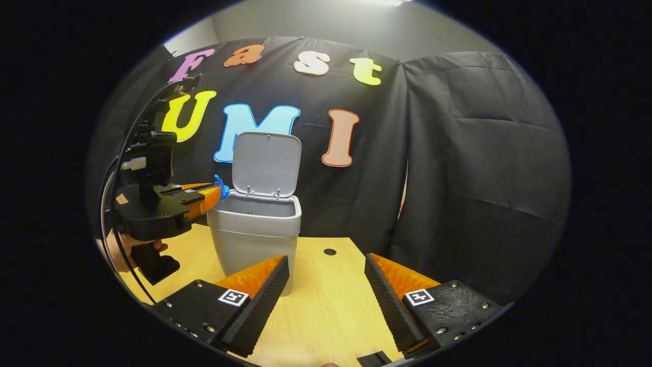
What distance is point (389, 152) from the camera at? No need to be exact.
0.77 meters
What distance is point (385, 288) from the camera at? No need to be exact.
0.08 meters
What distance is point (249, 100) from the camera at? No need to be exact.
0.55 meters
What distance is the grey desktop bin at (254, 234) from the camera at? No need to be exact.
0.28 meters
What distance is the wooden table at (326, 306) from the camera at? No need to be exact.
0.32 meters
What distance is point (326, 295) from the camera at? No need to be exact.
0.37 meters
